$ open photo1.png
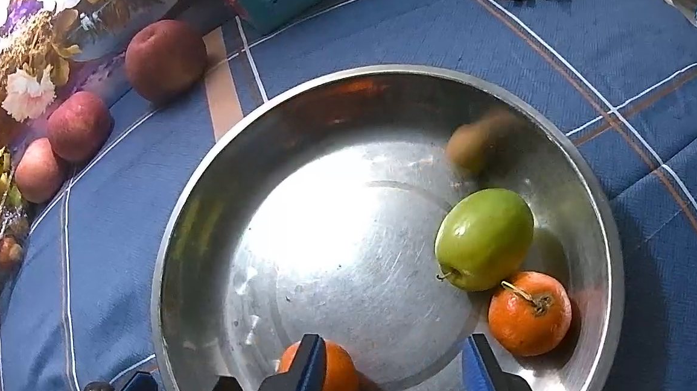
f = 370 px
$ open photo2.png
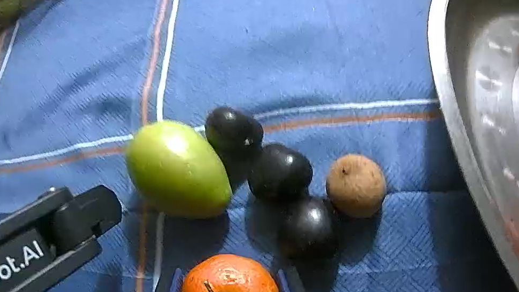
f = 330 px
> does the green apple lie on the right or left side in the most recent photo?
left
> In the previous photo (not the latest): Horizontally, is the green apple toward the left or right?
right
